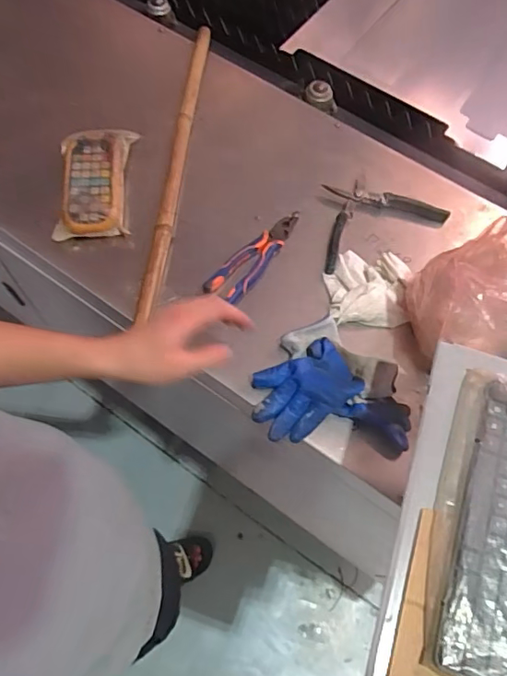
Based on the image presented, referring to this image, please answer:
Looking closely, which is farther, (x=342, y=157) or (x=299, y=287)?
(x=342, y=157)

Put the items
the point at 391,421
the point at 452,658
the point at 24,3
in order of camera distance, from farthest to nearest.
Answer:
the point at 24,3
the point at 391,421
the point at 452,658

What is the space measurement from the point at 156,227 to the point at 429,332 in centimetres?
41.6

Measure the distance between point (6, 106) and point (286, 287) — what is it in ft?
1.838

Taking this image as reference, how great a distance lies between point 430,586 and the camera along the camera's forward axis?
48.4 cm

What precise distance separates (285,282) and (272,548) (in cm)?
90.5

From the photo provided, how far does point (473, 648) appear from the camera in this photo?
449 mm

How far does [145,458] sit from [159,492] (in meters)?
0.104

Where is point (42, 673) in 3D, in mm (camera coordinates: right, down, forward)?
(-192, 306, 473)

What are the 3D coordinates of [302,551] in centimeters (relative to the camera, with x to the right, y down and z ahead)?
(13.4, 57.9, 141.3)

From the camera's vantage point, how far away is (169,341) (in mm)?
549

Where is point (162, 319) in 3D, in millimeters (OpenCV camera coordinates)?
(-98, -20, 561)

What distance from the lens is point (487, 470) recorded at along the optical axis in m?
0.515

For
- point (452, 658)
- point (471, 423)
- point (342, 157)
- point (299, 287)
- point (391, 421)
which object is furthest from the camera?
point (342, 157)

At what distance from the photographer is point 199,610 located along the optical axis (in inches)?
53.10

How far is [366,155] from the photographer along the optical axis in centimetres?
86.8

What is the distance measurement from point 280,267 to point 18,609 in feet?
1.949

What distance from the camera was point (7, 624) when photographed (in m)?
0.277

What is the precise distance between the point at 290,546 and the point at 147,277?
97.8cm

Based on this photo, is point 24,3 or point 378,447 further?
point 24,3

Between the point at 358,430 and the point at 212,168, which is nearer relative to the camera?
the point at 358,430

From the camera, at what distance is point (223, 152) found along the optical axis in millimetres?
886

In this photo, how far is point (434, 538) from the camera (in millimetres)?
501
